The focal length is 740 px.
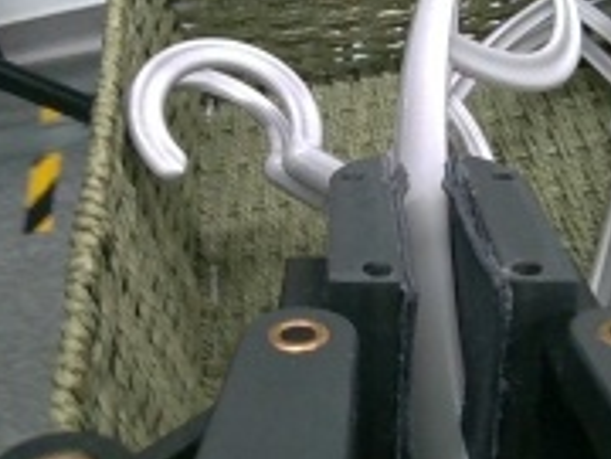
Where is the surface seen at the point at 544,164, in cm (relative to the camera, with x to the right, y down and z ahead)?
(10.9, -2.9, 32.6)

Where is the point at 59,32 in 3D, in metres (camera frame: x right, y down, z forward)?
(-0.496, -0.400, 1.494)

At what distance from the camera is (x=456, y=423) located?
88 millimetres

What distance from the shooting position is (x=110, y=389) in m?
0.179

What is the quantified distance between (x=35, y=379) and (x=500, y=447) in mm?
1058

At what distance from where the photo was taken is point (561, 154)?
1.076ft

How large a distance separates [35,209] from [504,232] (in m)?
1.271

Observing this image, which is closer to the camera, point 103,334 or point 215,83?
point 103,334

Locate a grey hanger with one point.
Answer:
(426, 90)

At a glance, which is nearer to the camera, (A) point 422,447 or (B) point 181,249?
(A) point 422,447

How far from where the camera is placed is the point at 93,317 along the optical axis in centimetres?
17.4

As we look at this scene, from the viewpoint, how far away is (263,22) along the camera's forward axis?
14.10 inches

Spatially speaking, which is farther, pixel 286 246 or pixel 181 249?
pixel 286 246

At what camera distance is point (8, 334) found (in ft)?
3.623

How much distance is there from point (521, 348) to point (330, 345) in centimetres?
2.3

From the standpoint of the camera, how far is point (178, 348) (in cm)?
25.2

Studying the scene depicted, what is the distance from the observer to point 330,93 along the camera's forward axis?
1.237 ft

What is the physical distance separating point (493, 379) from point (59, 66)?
5.074ft
